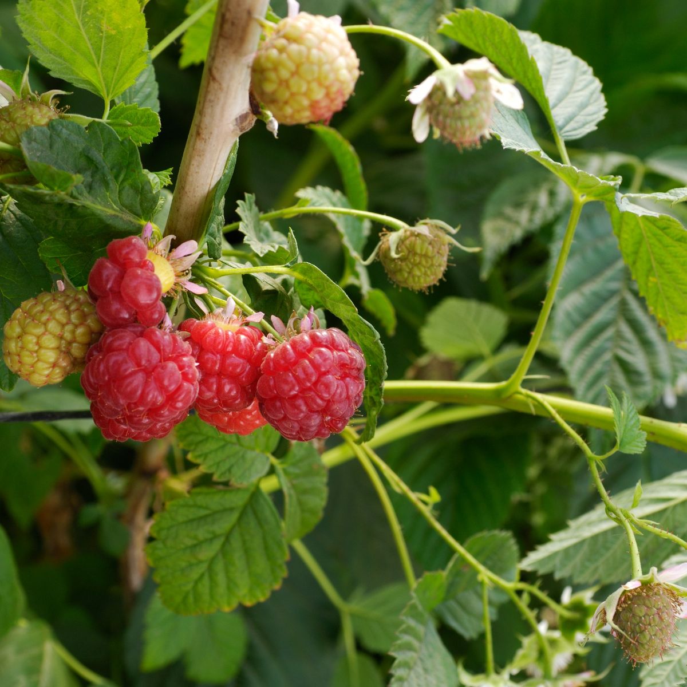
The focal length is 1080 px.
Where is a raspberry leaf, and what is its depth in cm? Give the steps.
Location: (355, 332)
Edges: (308, 262), (373, 435)
Span in the image = sqrt((373 - 308)^2 + (435 - 262)^2) = 185 px
True span: about 3.3 cm
Depth = focal length * true span / span in the image = 1080 * 3.3 / 185 = 19.3 cm
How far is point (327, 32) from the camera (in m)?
0.175
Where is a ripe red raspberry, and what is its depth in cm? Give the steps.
Location: (312, 384)
Edges: (279, 430), (346, 336)
Span in the image = sqrt((346 - 279)^2 + (430 - 336)^2) = 115 px
True span: about 2.1 cm
Depth = focal length * true span / span in the image = 1080 * 2.1 / 115 = 19.7 cm
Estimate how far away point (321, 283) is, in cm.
19.2
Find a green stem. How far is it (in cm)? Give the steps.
Location: (547, 302)
Edges: (510, 394), (581, 200)
Span in the image = sqrt((581 - 510)^2 + (394 - 200)^2) = 207 px
True span: about 4.4 cm
Depth = focal length * true span / span in the image = 1080 * 4.4 / 207 = 23.0 cm
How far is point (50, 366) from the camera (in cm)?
18.6
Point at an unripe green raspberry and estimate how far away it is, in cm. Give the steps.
Location: (304, 69)
Edges: (279, 123), (329, 18)
Span in the image = sqrt((329 - 279)^2 + (123 - 18)^2) = 116 px
True span: about 1.8 cm
Depth = focal length * true span / span in the image = 1080 * 1.8 / 116 = 16.8 cm
